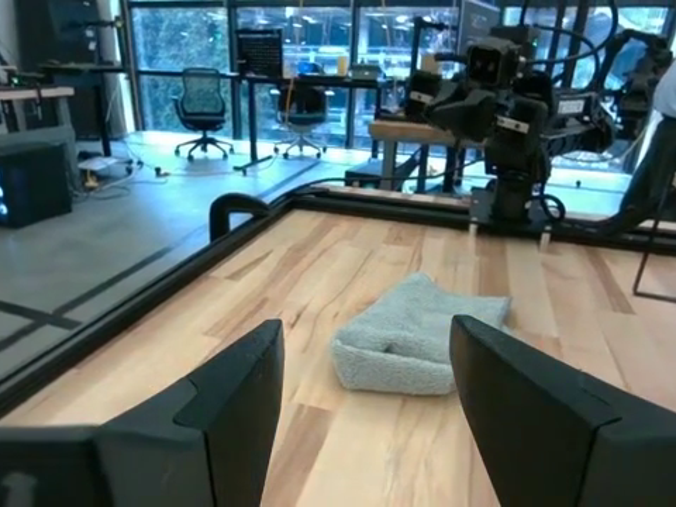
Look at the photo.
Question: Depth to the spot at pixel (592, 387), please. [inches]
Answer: about 2.7 inches

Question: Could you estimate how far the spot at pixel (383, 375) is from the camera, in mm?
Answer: about 357 millimeters

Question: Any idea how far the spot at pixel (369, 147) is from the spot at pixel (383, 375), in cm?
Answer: about 386.6 centimeters

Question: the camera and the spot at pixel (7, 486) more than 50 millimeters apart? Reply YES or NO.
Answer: NO

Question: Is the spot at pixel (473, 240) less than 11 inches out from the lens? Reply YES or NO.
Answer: NO

